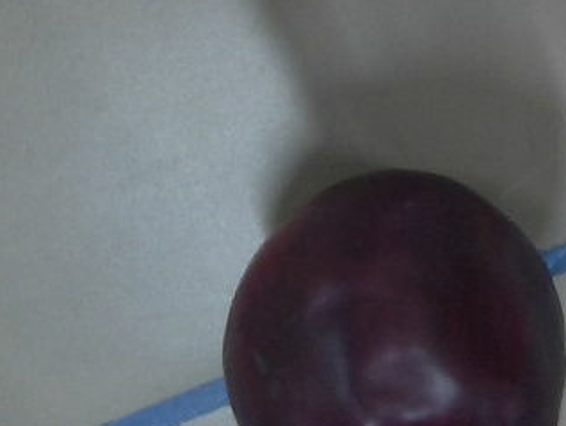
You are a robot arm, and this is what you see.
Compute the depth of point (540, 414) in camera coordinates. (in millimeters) 162 millimeters
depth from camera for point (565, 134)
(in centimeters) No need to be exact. 20 centimeters
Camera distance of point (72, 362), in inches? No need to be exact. 10 inches
